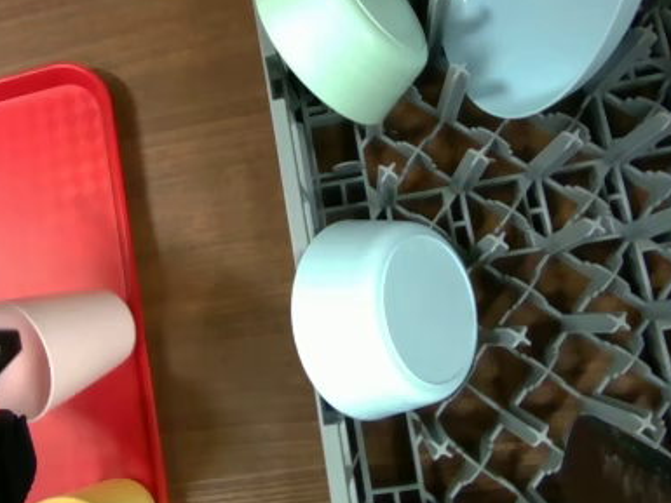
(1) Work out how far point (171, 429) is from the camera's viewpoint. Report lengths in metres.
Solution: approximately 0.415 metres
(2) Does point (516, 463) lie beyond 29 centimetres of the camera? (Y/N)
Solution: Y
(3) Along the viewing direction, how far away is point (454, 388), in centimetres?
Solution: approximately 31.3 centimetres
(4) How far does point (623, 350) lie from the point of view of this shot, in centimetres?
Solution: approximately 38.4 centimetres
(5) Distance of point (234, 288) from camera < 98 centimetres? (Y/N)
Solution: Y
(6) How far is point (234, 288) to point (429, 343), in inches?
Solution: approximately 6.9 inches
